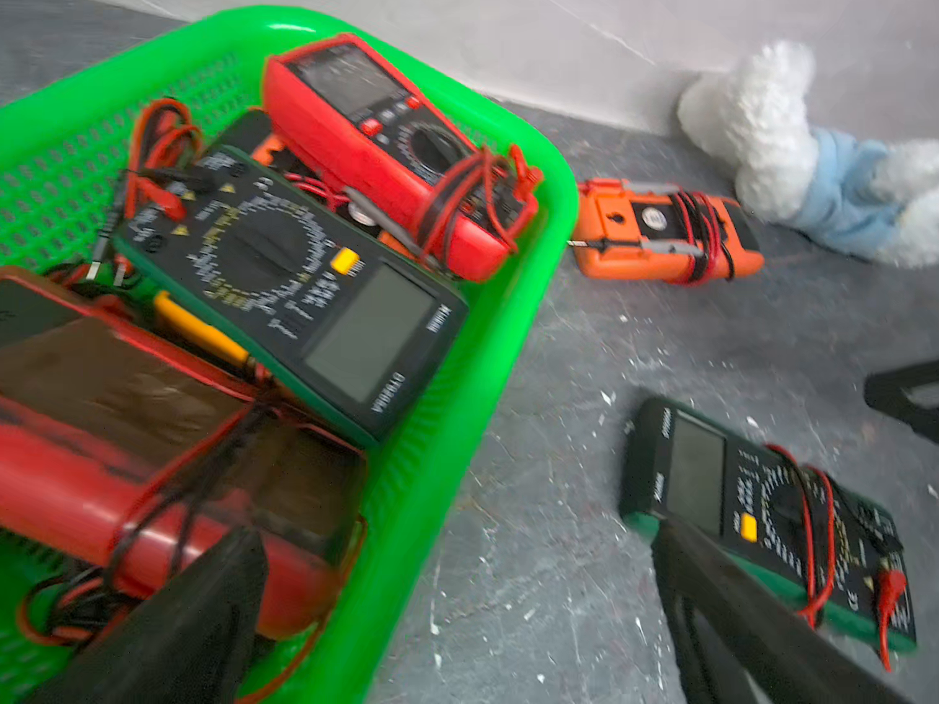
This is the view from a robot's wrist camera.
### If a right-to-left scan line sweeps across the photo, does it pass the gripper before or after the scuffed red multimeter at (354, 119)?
before

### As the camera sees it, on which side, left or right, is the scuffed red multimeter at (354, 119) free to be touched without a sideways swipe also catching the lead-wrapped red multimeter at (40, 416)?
right

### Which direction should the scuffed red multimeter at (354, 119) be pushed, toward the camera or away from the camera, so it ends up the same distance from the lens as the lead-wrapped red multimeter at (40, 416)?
toward the camera

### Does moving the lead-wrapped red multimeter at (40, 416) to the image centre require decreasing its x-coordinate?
no

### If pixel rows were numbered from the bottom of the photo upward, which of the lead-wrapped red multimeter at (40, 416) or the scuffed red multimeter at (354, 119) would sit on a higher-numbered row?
the scuffed red multimeter

